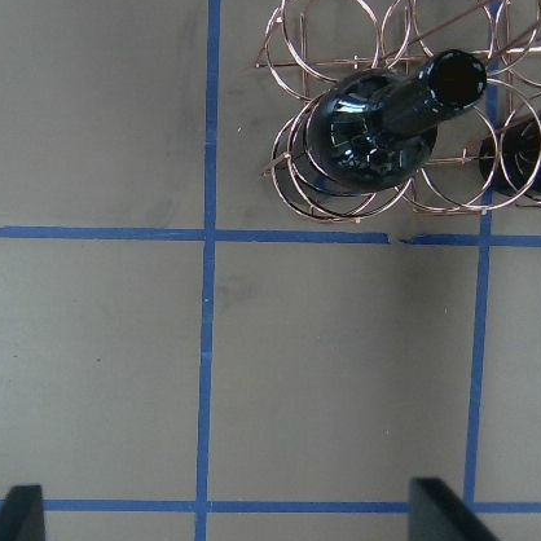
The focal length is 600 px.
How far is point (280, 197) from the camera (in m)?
0.509
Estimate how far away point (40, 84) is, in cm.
49.8
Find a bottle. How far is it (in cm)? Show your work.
Position in the image: (372, 128)
Edge pixels: (352, 75), (433, 144)
Apparent size = sqrt((433 - 352)**2 + (144 - 75)**2) = 106 px
Physical size ~ 6.1 cm
Depth = focal length * physical size / apparent size = 600 * 6.1 / 106 = 34.5 cm
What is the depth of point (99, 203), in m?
0.506
